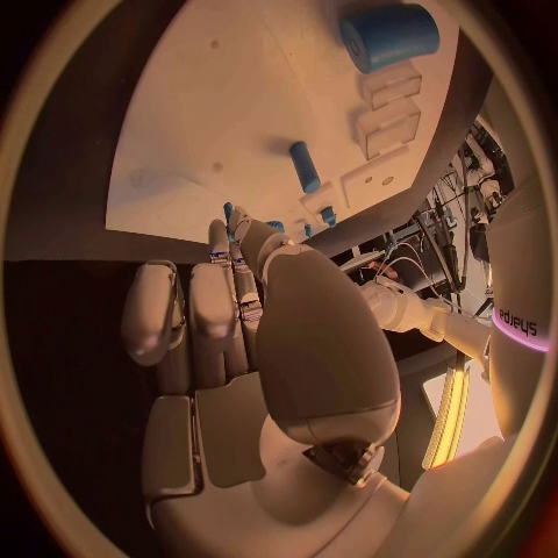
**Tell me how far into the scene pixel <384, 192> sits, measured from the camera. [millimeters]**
It's 250 mm away.

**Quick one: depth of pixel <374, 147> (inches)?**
4.8 in from the camera.

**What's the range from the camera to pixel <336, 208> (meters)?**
Depth: 0.268 m.

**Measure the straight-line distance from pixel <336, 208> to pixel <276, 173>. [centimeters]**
Best guess: 15.9 cm.

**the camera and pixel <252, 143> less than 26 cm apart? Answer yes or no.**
Yes.

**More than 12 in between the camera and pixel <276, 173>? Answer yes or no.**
No.

